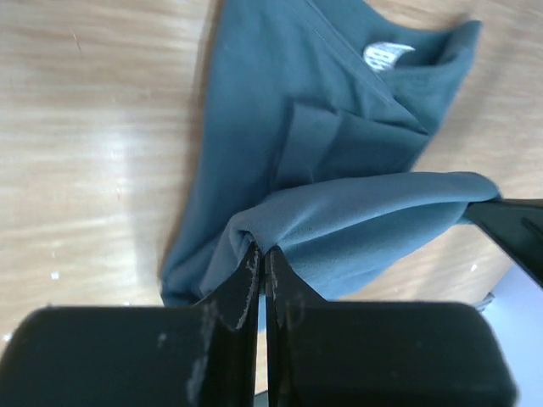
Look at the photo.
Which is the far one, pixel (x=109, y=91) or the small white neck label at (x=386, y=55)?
the small white neck label at (x=386, y=55)
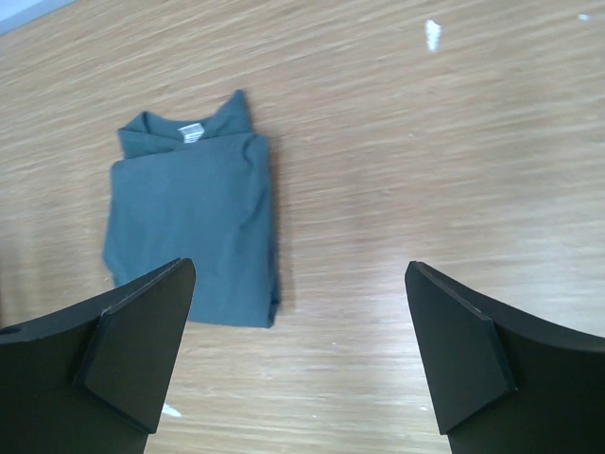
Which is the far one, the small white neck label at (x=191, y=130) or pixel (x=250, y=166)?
the small white neck label at (x=191, y=130)
